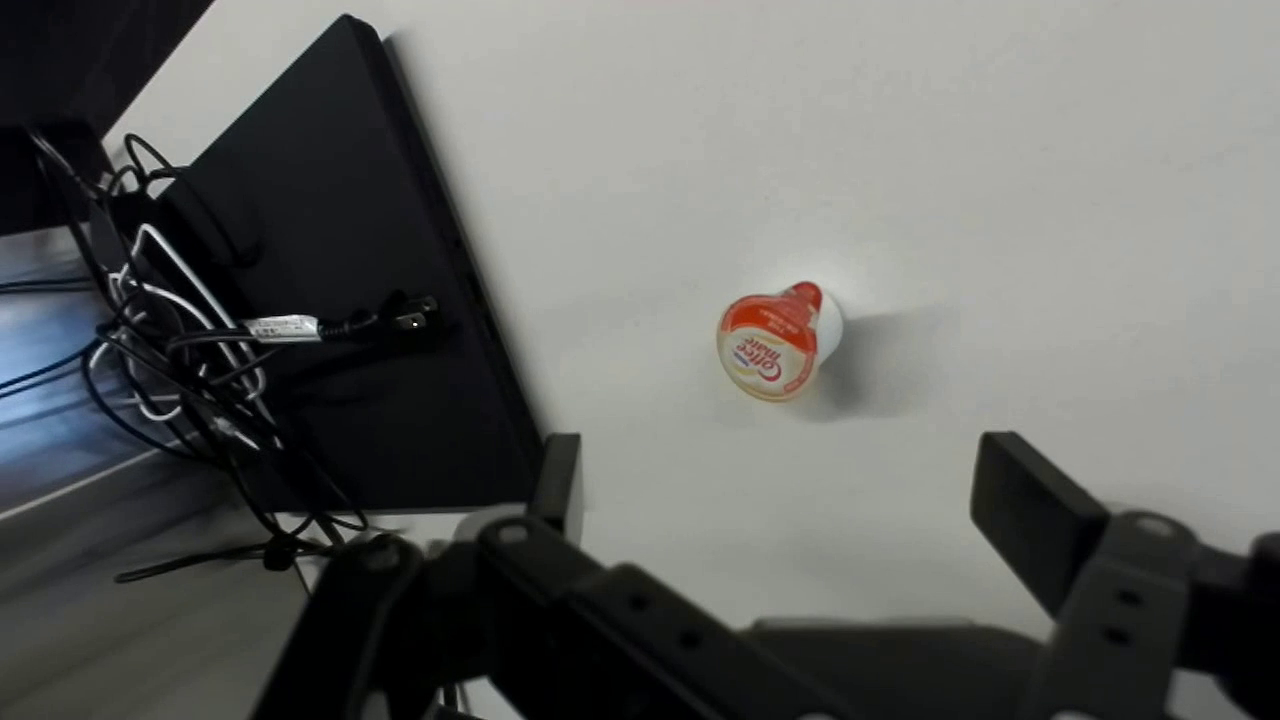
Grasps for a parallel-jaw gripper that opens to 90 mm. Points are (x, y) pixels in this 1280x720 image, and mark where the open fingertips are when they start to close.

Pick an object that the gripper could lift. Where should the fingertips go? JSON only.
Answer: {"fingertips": [[751, 254], [850, 398]]}

